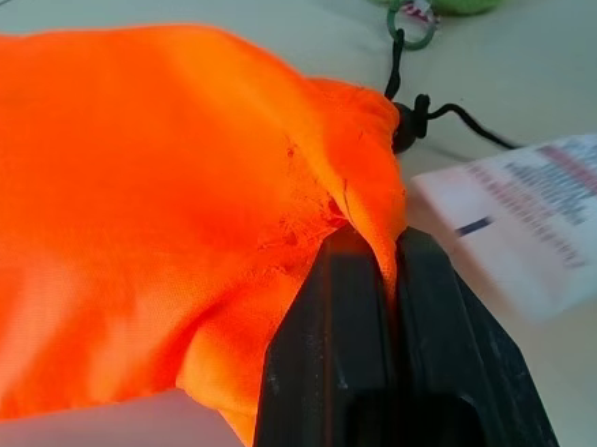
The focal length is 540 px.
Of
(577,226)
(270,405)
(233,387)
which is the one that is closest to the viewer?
(270,405)

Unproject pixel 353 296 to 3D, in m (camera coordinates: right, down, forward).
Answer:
(0.007, 0.010, 0.073)

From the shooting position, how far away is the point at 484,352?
0.065 metres

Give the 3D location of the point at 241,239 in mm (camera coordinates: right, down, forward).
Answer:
(-12, 3, 114)

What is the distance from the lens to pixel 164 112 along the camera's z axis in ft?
0.419

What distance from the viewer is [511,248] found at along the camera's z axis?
0.139 metres

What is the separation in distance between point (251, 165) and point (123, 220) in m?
0.030

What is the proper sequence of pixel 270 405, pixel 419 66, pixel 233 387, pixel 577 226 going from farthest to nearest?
1. pixel 419 66
2. pixel 577 226
3. pixel 233 387
4. pixel 270 405

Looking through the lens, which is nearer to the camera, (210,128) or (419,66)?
(210,128)

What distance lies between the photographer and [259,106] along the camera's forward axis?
118 millimetres

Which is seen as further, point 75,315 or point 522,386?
point 75,315

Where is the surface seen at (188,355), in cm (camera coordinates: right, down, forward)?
(-2.2, 2.7, 11.2)

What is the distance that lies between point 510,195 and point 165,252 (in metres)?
0.097

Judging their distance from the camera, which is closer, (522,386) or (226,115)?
(522,386)

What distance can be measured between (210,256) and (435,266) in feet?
0.173

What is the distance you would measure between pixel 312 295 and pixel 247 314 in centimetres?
3.7

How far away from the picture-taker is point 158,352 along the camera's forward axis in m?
0.114

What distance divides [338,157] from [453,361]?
0.045m

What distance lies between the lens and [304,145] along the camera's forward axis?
10.3 cm

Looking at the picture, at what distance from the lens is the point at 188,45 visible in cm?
13.2

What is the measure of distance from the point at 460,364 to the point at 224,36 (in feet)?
0.316

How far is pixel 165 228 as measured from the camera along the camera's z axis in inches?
4.59

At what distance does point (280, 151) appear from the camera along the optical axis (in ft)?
0.378
